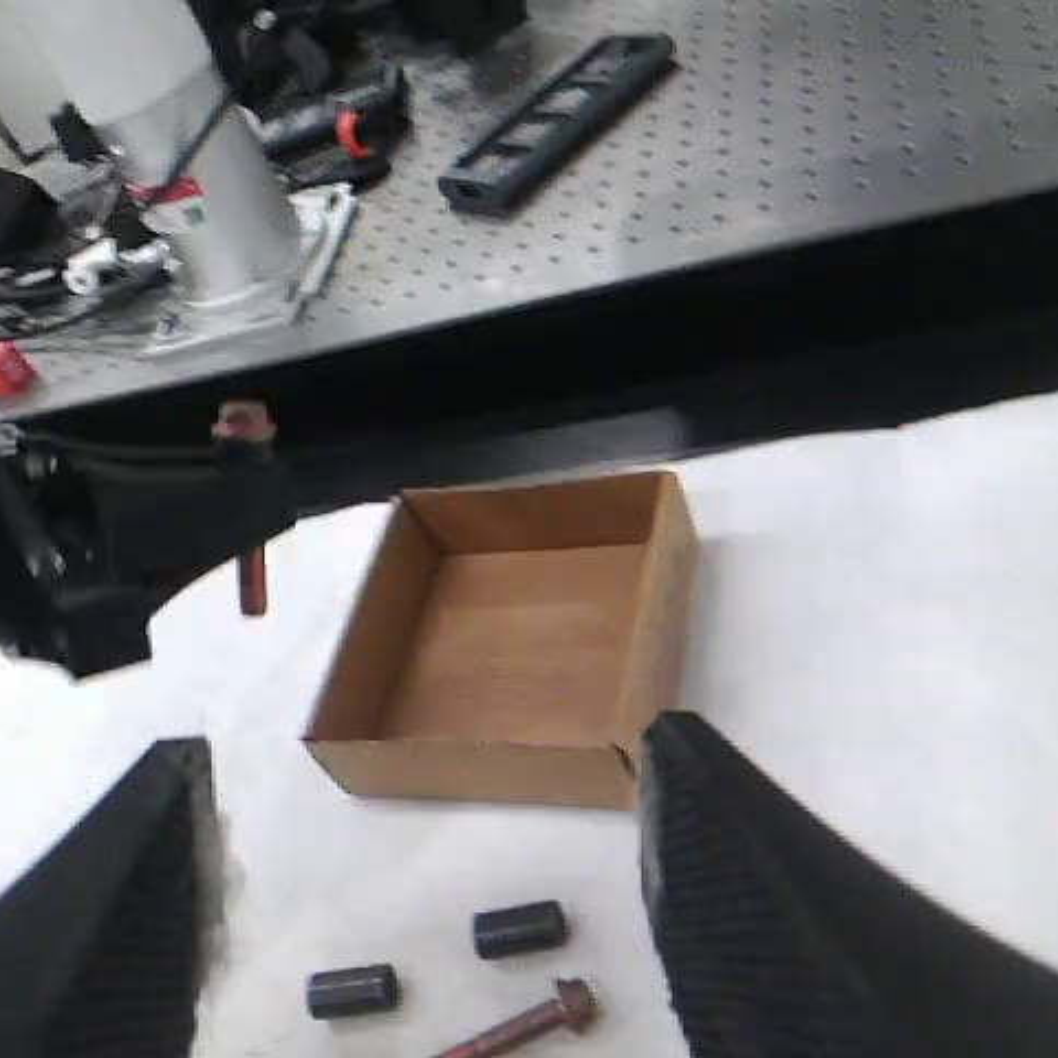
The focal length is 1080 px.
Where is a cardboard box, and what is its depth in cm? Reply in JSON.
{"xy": [461, 772], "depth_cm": 47.8}
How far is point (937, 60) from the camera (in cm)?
70.1
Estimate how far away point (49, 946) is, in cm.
8.0
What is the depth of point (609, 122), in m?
0.816
